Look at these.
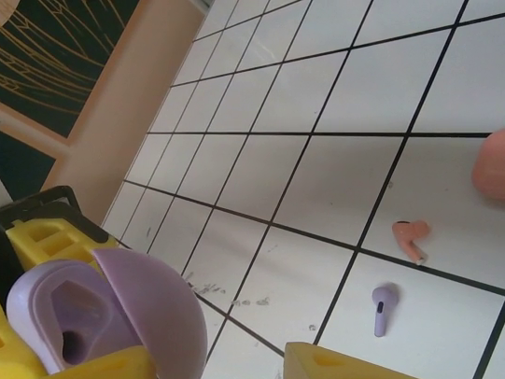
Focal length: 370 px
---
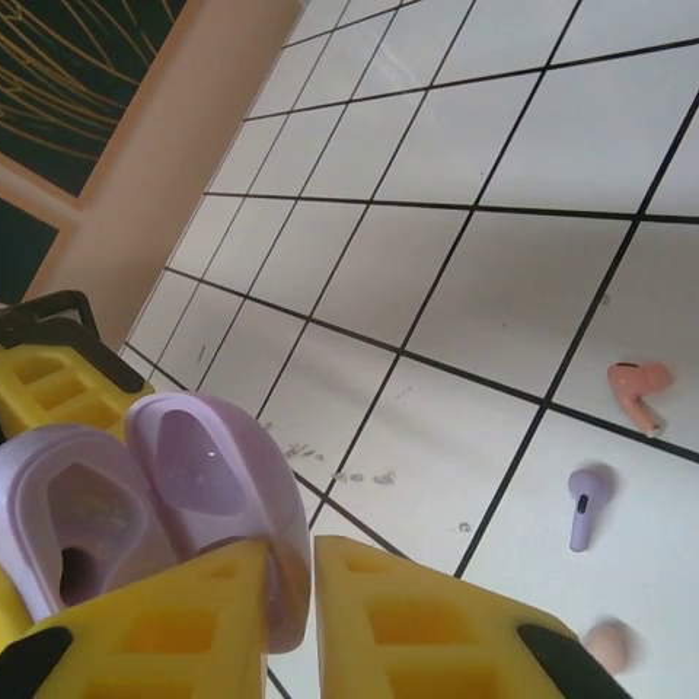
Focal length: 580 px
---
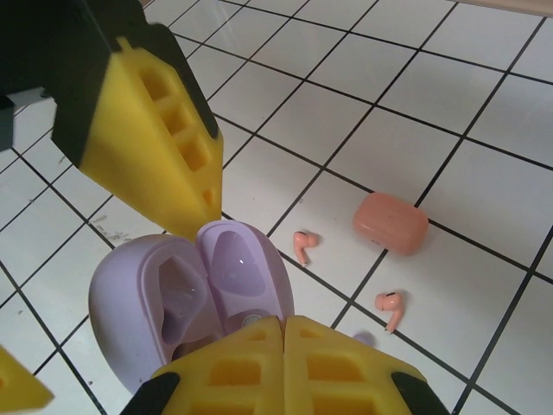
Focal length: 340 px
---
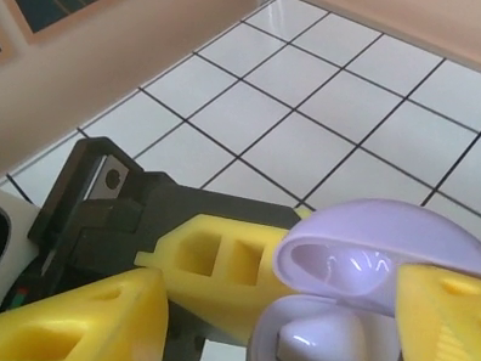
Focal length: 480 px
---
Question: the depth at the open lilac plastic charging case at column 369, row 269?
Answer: 0.094m.

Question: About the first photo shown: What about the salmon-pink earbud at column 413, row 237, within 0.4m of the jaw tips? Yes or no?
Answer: Yes.

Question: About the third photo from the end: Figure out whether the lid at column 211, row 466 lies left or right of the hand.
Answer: Left.

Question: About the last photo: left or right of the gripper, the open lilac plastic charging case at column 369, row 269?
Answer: Right.

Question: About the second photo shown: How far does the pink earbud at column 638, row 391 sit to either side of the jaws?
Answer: Right: 0.145m.

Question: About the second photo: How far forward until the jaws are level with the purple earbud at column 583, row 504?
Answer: 0.109m.

